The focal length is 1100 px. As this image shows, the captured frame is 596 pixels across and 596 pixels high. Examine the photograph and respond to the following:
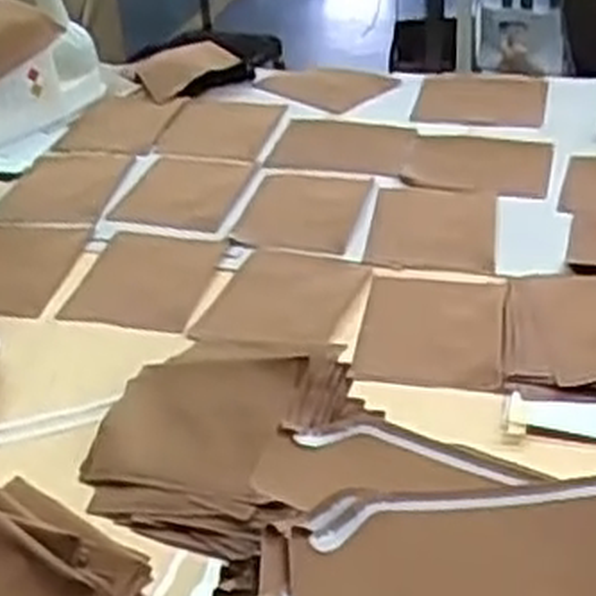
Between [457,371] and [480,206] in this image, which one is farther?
[480,206]

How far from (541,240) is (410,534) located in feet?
1.995

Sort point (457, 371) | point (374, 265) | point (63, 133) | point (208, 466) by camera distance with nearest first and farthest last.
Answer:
point (208, 466) → point (457, 371) → point (374, 265) → point (63, 133)

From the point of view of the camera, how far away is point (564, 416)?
3.329ft

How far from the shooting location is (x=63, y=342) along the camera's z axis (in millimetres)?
1163

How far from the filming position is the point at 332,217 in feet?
4.332

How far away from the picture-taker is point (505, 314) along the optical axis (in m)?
1.129

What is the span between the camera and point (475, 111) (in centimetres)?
160.3

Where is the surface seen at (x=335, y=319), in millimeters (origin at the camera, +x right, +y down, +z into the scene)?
(40, 23, 1169)

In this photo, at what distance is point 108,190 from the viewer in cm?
145.0

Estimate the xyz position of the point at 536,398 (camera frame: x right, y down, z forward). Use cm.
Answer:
(22.1, 9.3, 102.8)

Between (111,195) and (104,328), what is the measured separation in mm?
314

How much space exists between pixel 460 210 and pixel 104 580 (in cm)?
72.6

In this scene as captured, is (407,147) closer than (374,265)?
No

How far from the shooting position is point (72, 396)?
1.118 metres

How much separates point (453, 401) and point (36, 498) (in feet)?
1.307

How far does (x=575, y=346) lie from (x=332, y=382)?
0.284 meters

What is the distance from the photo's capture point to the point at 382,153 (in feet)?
4.904

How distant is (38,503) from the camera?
0.866 m

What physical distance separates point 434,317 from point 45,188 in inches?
23.55

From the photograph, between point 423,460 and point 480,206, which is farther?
point 480,206

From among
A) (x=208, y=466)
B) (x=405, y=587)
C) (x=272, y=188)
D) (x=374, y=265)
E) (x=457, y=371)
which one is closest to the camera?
(x=405, y=587)

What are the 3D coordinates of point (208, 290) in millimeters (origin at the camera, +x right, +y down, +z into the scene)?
(-101, -8, 1239)
